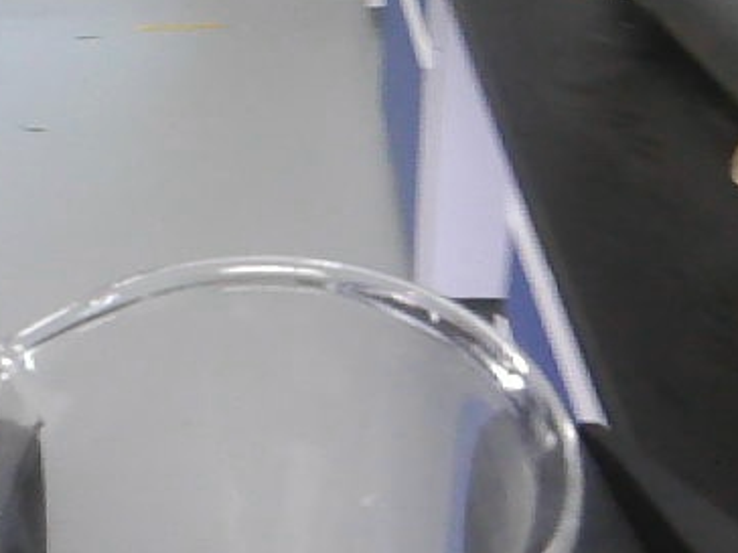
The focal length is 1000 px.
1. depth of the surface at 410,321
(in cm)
Around 13.7 cm.
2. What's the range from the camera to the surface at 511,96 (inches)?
The depth is 35.1 in.
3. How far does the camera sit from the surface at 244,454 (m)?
The camera is 0.138 m from the surface at 244,454.
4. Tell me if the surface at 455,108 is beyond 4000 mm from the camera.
no
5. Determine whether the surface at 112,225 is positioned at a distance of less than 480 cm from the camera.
yes
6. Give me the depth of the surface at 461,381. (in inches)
Somewhere near 5.0 in.
